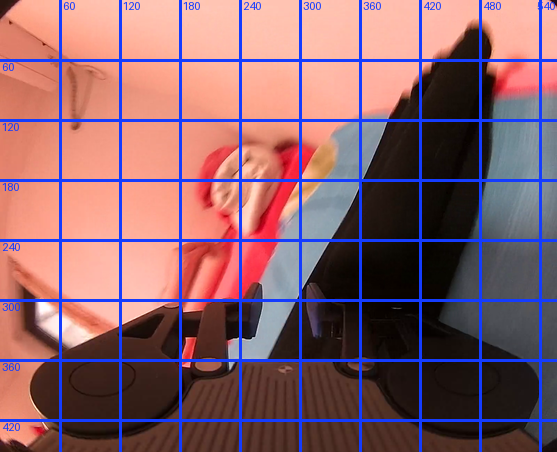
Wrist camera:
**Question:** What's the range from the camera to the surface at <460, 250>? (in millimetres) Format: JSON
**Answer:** {"value_mm": 85}

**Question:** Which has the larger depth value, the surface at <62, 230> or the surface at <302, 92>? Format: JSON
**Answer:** {"value": "surface at <62, 230>"}

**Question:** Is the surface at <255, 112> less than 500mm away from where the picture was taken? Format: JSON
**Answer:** {"value": false}

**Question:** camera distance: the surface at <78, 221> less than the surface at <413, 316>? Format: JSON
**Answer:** {"value": false}

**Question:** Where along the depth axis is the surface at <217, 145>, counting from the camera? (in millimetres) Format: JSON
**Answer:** {"value_mm": 1337}

